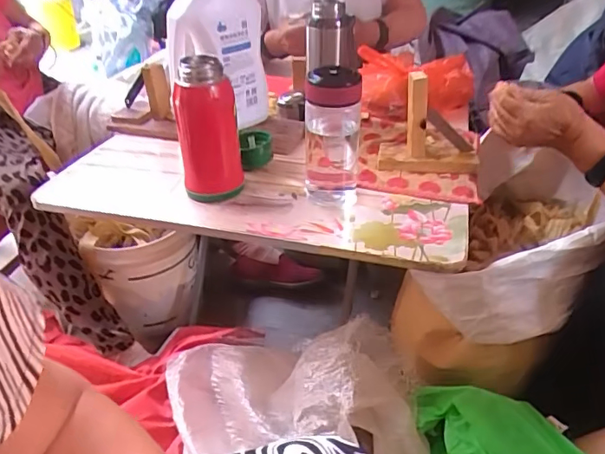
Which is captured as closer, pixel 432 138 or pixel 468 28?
pixel 432 138

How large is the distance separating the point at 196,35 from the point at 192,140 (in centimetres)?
25.2

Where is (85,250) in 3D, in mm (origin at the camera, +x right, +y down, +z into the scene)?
(-456, 50, 1028)

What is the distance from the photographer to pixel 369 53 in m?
1.02

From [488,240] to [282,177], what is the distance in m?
0.34

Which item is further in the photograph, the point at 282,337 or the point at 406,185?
the point at 282,337

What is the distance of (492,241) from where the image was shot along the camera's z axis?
0.78 meters

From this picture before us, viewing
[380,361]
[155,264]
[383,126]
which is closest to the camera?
[380,361]

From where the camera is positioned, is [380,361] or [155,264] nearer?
[380,361]

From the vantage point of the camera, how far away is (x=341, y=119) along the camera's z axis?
2.045ft

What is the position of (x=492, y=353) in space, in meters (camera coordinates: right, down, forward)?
(0.278, 0.185, 0.714)

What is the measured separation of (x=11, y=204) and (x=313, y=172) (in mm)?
539

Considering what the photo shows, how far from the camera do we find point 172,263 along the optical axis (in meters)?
1.04

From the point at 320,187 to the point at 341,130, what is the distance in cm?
9.5

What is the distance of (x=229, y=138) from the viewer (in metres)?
0.68

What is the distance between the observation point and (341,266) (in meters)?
1.22

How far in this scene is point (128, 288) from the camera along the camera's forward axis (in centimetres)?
109.1

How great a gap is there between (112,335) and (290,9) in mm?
1021

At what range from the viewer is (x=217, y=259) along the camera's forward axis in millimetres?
1413

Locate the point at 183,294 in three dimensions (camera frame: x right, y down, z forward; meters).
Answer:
(-0.288, 0.163, 1.185)

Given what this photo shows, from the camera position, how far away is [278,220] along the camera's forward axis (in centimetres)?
65.1

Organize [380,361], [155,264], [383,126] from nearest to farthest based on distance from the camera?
1. [380,361]
2. [383,126]
3. [155,264]

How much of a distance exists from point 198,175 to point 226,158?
0.151 ft
